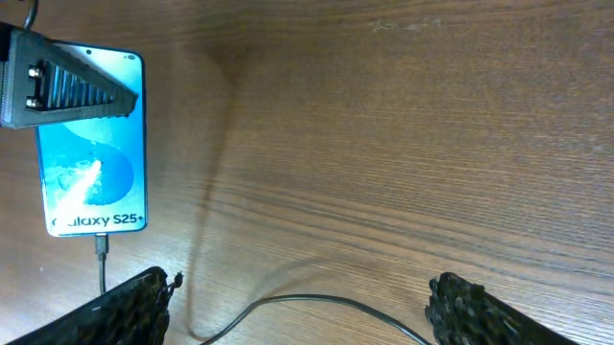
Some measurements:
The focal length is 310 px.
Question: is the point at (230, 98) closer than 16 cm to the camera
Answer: No.

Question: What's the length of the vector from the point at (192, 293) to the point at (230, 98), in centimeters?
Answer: 20.5

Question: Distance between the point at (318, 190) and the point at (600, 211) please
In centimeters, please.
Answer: 18.3

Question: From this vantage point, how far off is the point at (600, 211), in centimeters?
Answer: 18.6

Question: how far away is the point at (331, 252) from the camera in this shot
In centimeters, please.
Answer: 25.8

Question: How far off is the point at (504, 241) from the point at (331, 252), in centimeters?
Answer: 12.4

